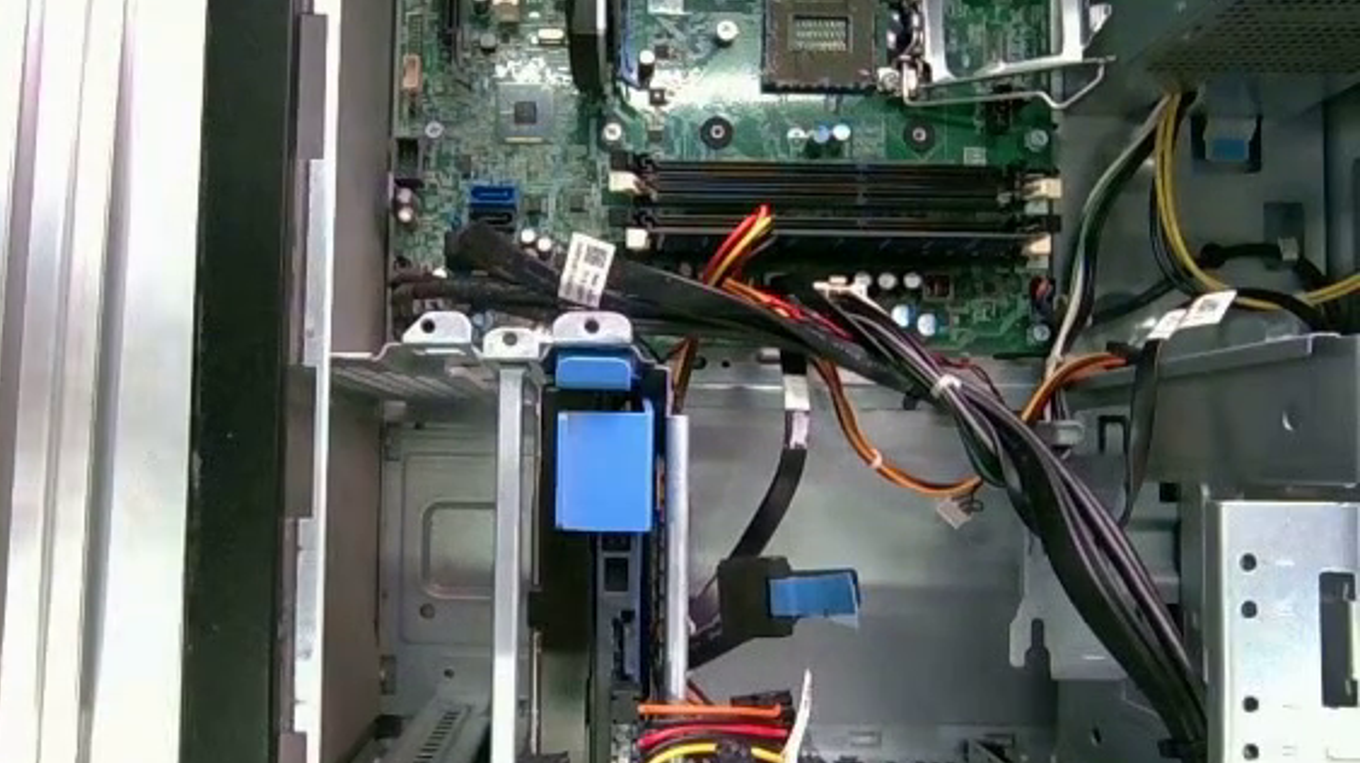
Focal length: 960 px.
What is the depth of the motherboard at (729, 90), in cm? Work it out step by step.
Physical size ≈ 22.5 cm
Endpoints: (398, 87), (1026, 93)
Size in pixels = √((1026 - 398)² + (93 - 87)²) = 628 px
Depth = focal length · physical size / size in pixels = 960 · 22.5 / 628 = 34.4 cm
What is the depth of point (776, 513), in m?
0.305
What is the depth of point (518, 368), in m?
0.213
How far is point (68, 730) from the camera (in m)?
0.365
